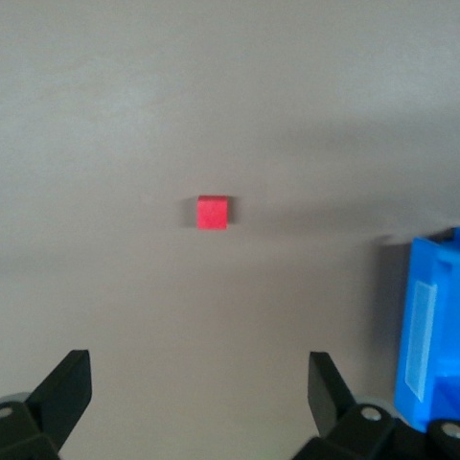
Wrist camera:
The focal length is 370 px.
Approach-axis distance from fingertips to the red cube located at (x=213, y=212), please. That'd be 28 cm.
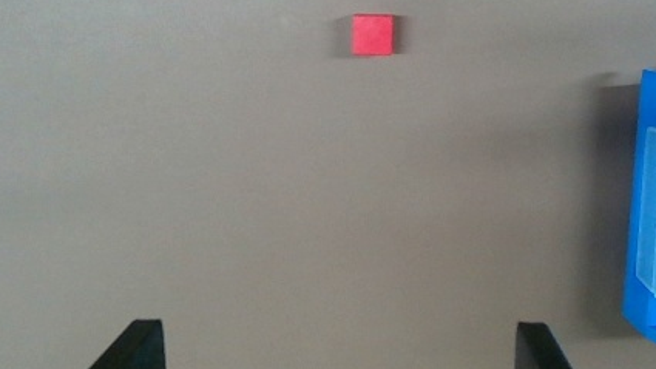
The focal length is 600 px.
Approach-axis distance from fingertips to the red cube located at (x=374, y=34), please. That'd be 38 cm.
